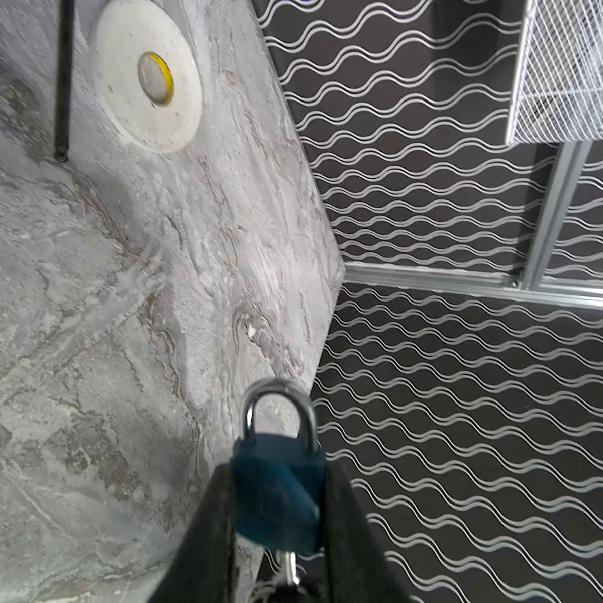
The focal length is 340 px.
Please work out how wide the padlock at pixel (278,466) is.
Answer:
2.4 cm.
